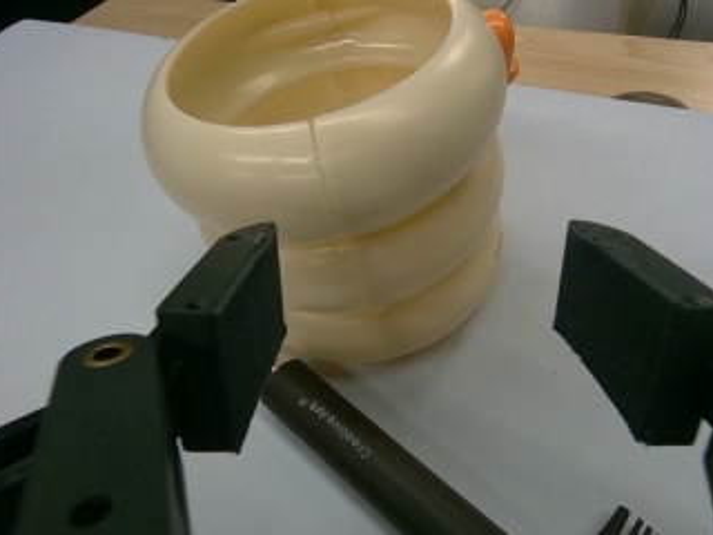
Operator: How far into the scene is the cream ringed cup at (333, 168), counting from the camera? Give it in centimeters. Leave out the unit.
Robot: 10.8
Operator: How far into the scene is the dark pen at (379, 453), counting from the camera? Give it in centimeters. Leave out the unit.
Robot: 14.1
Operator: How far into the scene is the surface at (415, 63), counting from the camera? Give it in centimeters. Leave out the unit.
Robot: 16.4
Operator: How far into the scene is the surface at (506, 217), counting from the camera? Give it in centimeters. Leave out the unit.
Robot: 20.8
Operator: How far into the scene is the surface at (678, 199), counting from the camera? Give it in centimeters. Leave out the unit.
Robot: 19.4
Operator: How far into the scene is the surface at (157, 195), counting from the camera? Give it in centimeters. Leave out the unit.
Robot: 26.9
